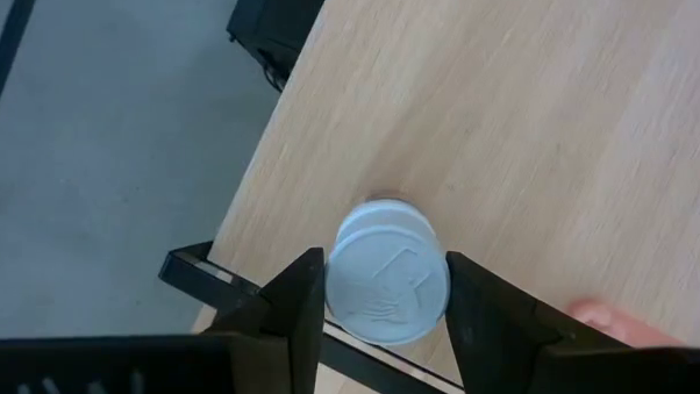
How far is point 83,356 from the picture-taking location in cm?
3.5

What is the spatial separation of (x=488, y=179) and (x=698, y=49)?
0.09m

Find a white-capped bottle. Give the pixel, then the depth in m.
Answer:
(386, 283), 0.095 m

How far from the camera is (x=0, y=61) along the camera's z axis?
1102 millimetres

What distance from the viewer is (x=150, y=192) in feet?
3.47

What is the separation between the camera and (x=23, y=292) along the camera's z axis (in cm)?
109.5

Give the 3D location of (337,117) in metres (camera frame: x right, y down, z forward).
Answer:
(-0.005, -0.033, 0.157)

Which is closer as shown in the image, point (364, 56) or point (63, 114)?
point (364, 56)

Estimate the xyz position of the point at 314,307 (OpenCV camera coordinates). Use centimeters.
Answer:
(-0.7, 2.1, 7.1)

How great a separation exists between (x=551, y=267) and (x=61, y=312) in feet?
4.40

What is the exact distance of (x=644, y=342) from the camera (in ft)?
0.47

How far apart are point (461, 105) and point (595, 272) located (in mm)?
86

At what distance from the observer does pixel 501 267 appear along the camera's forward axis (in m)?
0.15

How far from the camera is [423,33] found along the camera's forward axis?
0.15 metres

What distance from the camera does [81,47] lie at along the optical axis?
1076 mm

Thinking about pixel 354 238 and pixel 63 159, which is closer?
pixel 354 238

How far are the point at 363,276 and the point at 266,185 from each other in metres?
0.08

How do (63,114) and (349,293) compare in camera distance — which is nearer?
(349,293)
